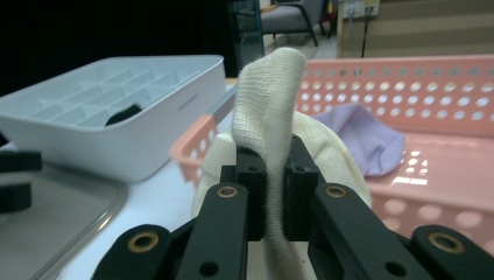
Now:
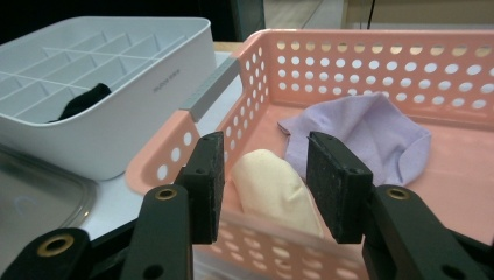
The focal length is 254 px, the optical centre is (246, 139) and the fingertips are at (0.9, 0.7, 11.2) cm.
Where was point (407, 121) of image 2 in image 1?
[386, 128]
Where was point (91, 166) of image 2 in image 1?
[127, 168]
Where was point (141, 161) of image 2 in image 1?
[179, 145]
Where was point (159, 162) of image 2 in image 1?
[191, 148]
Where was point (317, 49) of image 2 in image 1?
[322, 76]
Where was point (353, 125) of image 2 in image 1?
[339, 129]
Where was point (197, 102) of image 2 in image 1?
[218, 108]
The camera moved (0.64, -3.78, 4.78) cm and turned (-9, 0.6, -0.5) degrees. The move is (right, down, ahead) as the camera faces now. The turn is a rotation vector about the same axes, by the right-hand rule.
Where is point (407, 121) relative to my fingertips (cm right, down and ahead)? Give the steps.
Same point in image 1: (386, 128)
Lens distortion: small
Without the rotation = (386, 128) rotated by (9, -0.6, 0.5) degrees = (385, 89)
Disparity in y = 89 - 121 = -32 px
Pixels from centre = 89 - 139 = -50 px
Depth = (focal length · move down - pixels from centre · move ahead) / disparity = (254 · (-3.78) - (-50) · 4.78) / (-32) = (-960.12 - (-239)) / (-32) = -721.12 / (-32) = 22.5 cm
Right of the camera = (x - centre x) · depth / focal length = (407 - 246) · 22.5 / 254 = 14.3 cm
Down from the camera = (y - centre y) · depth / focal length = (121 - 139) · 22.5 / 254 = -1.6 cm
From the fingertips = (right, down, depth) - fingertips = (14.3, -1.6, 22.5) - (0.9, 0.7, 11.2) = (13.4, -2.3, 11.3) cm
Is that point where the fingertips would close? no
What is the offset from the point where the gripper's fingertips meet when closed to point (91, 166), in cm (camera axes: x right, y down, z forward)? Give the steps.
Same point in image 1: (127, 168)
Lens distortion: small
Without the rotation = (127, 168) rotated by (9, -0.6, 0.5) degrees = (124, 127)
Disparity in y = 127 - 166 = -39 px
Pixels from centre = 127 - 139 = -12 px
Depth = (focal length · move down - pixels from centre · move ahead) / disparity = (254 · (-3.78) - (-12) · 4.78) / (-39) = (-960.12 - (-57.36)) / (-39) = -902.76 / (-39) = 23.1 cm
Right of the camera ≈ -14.2 cm
Down from the camera ≈ 2.4 cm
From the fingertips = (right, down, depth) - fingertips = (-14.2, 2.4, 23.1) - (0.9, 0.7, 11.2) = (-15.1, 1.7, 11.9) cm
Is that point where the fingertips would close? no
